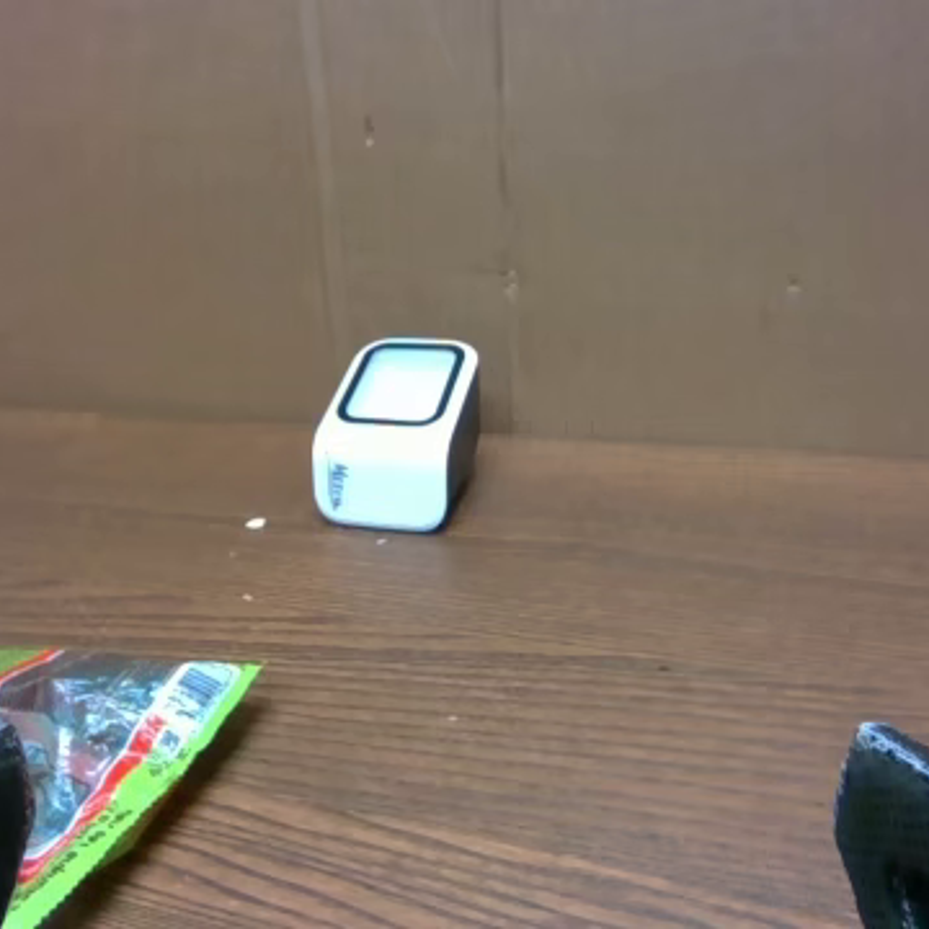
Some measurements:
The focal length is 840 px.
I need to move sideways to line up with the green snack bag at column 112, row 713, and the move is 13.5 cm to the left.
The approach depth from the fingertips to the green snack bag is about 20.3 cm.
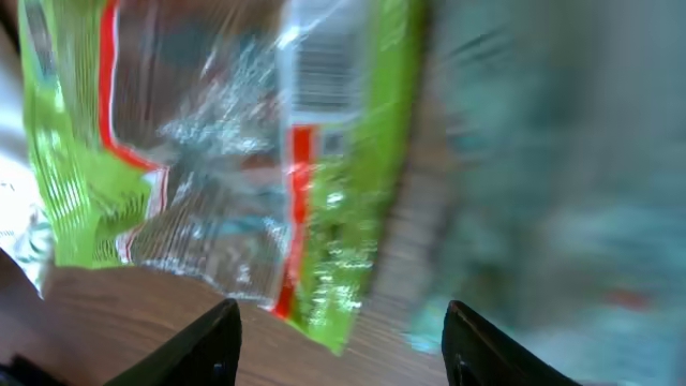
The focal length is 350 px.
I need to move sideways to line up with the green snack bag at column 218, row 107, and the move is 4.0 cm to the left.
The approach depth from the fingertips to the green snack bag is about 4.2 cm.
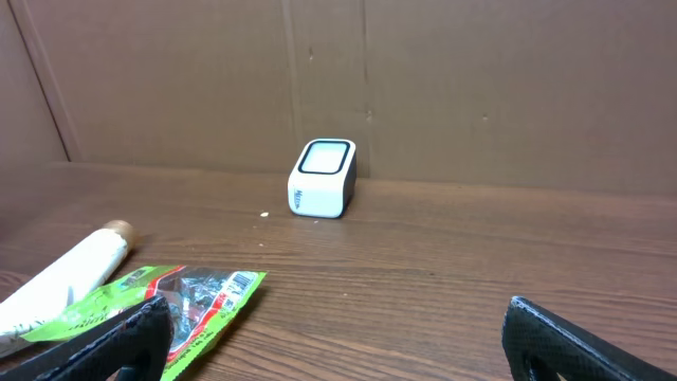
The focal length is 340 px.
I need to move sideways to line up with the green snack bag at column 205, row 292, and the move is 13.5 cm to the left.
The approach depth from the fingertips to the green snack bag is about 20.3 cm.
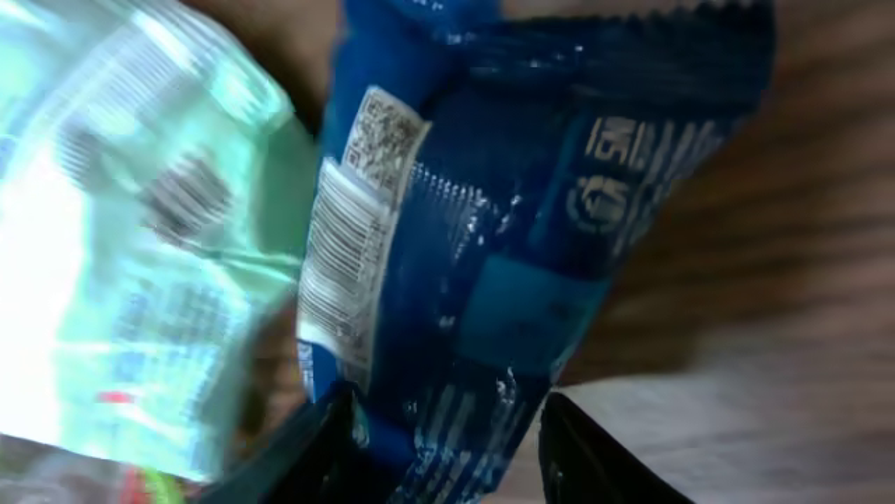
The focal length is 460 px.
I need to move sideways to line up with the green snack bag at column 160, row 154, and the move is 5.0 cm to the left.
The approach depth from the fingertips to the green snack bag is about 0.7 cm.
